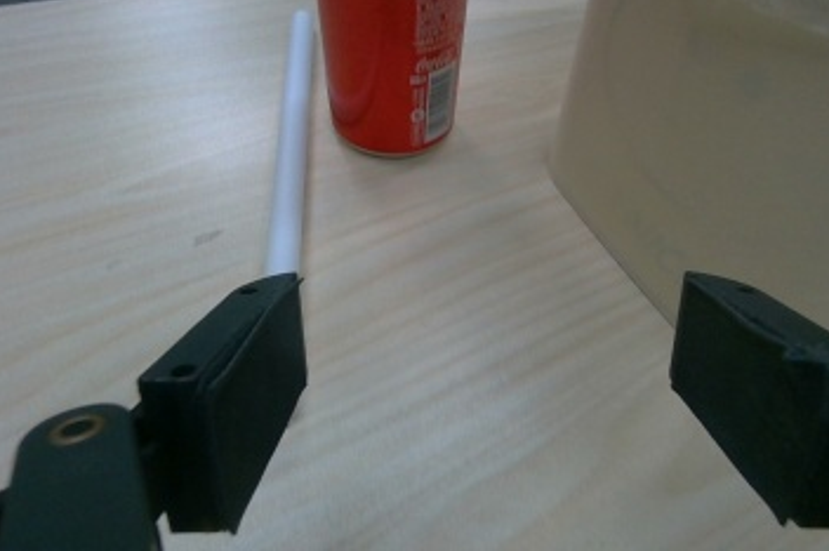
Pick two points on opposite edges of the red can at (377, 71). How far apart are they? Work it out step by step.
Real size ≈ 5.3 cm
Edges: (326, 71), (458, 71)
Size in the image = 458 − 326 = 132 px
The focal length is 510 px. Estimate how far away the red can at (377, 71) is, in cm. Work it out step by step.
Depth = focal length × real size / size in the image = 510 × 5.3 / 132 = 20.5 cm
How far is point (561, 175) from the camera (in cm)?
21.7
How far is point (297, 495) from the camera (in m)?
0.14
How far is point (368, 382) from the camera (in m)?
0.16
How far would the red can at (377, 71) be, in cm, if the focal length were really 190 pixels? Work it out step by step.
Depth = focal length × real size / size in the image = 190 × 5.3 / 132 = 7.6 cm
